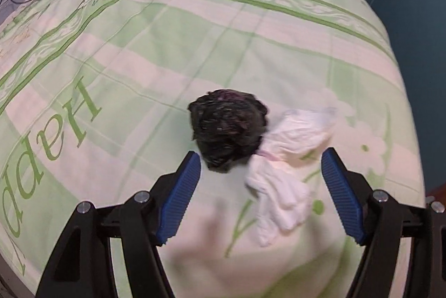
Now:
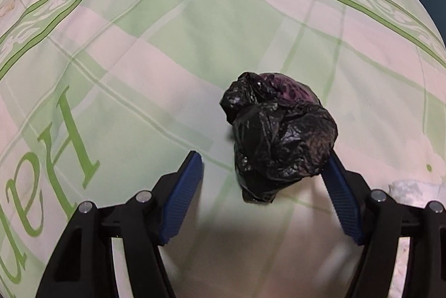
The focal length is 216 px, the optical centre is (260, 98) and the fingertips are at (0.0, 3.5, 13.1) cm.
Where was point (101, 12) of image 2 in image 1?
[99, 35]
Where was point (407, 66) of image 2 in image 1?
[315, 43]
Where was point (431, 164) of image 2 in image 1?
[334, 108]
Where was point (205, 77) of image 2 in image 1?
[163, 65]
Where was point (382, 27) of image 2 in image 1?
[297, 19]
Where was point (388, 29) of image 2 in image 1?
[303, 20]
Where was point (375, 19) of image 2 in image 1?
[292, 14]
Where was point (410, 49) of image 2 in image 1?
[322, 31]
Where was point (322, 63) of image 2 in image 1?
[236, 50]
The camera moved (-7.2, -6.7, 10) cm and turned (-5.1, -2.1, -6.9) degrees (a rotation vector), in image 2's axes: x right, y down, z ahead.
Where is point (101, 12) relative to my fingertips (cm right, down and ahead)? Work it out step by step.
In image 1: (99, 35)
Lens distortion: too large to triangulate
Estimated depth ≈ 16.6 cm
Right of the camera ≈ -16.6 cm
Down from the camera ≈ -9.0 cm
From the fingertips = (right, down, depth) - fingertips = (-16.6, -9.0, 16.6) - (0.0, 3.5, 13.1) = (-16.6, -12.5, 3.5) cm
Would the fingertips close on that exact spot? no
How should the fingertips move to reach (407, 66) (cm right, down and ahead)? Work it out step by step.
In image 1: (315, 43)
Lens distortion: too large to triangulate
Estimated depth ≈ 22.6 cm
Right of the camera ≈ 18.7 cm
Down from the camera ≈ -4.1 cm
From the fingertips = (right, down, depth) - fingertips = (18.7, -4.1, 22.6) - (0.0, 3.5, 13.1) = (18.7, -7.6, 9.5) cm
Would the fingertips close on that exact spot? no
